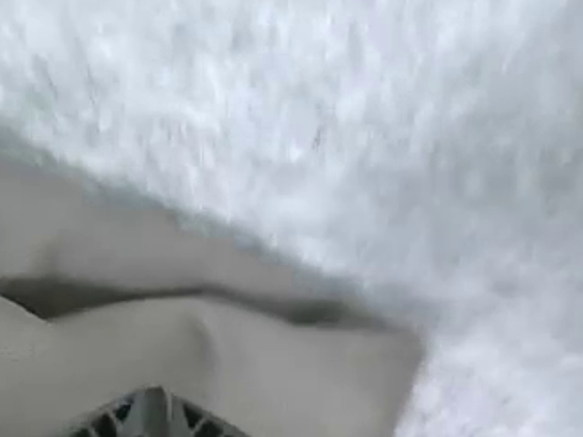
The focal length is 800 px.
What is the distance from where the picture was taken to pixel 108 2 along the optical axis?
0.202 m

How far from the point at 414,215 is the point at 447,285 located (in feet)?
0.063

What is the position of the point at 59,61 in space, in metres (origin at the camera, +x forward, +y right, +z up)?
(0.203, -0.058, 0.039)

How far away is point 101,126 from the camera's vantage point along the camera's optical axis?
0.667ft

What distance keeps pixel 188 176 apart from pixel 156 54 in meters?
0.031

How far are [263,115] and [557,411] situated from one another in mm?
103

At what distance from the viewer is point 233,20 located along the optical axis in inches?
7.92

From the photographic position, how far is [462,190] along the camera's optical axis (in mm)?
202

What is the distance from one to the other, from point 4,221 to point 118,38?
0.054 m

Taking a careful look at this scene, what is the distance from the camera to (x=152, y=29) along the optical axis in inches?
7.94

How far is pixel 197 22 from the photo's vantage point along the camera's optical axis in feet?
0.661

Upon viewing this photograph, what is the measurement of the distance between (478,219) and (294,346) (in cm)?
5.5

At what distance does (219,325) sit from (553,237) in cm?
8.3

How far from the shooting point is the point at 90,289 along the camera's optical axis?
191 mm

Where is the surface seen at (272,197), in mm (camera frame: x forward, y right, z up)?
(203, -5, 5)

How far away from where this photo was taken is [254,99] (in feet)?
0.663

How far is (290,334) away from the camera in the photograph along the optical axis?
19.1 centimetres

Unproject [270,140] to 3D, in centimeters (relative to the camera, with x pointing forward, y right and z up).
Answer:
(20.3, -0.5, 1.9)
